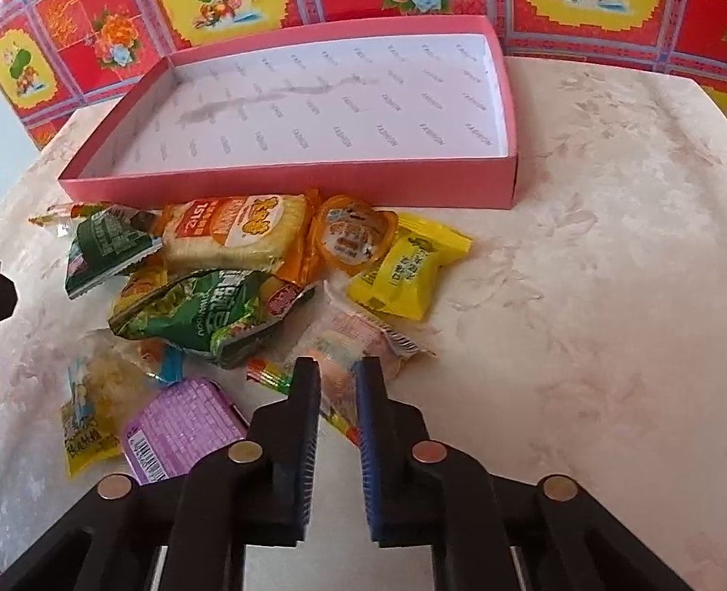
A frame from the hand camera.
3D distance between the spot at [620, 192] and the spot at [101, 2] (inches): 17.3
measured depth of the spot at [485, 422] (inches): 5.5
the spot at [387, 117] minus the spot at [620, 192] depth (inches): 2.3
farther from camera (the spot at [413, 458] vs the spot at [101, 2]): spot at [101, 2]
the spot at [125, 9] camera depth (inches): 10.8
camera-to-spot at [34, 306] distance (inches): 8.1
